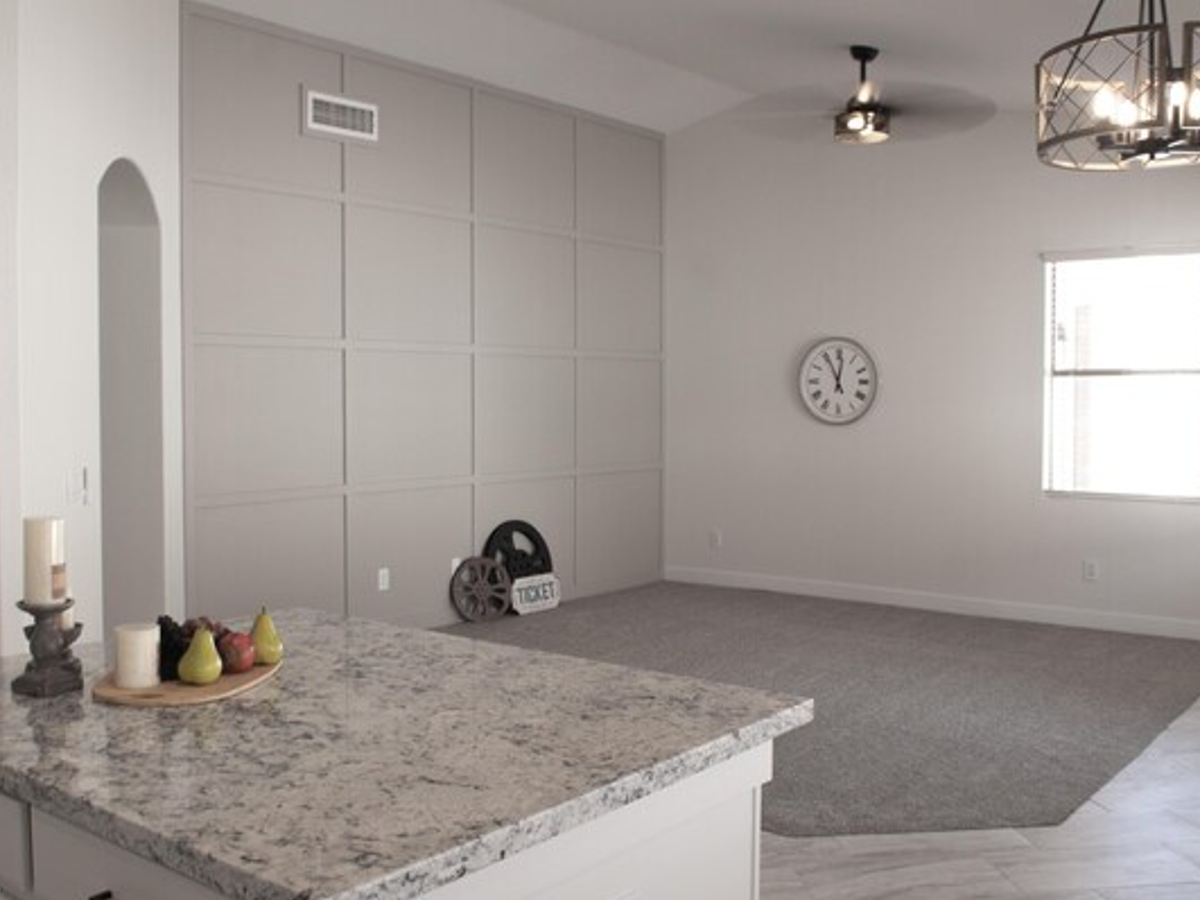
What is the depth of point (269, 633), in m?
2.15
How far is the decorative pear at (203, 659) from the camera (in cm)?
200.2
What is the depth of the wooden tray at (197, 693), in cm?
196.5
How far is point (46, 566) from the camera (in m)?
2.00
